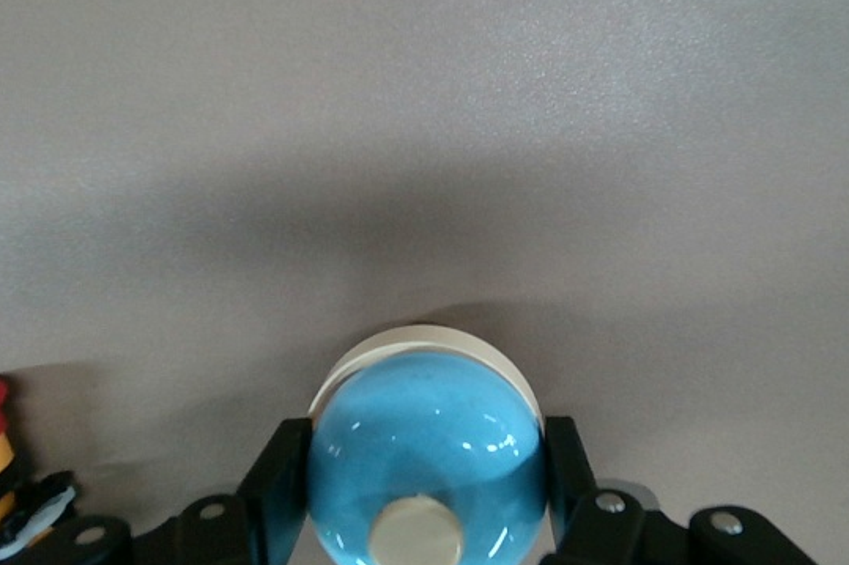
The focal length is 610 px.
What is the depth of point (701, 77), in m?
0.166
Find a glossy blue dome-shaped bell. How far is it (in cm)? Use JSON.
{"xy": [426, 455], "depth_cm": 12.9}
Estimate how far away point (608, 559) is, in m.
0.094
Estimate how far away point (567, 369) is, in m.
0.179
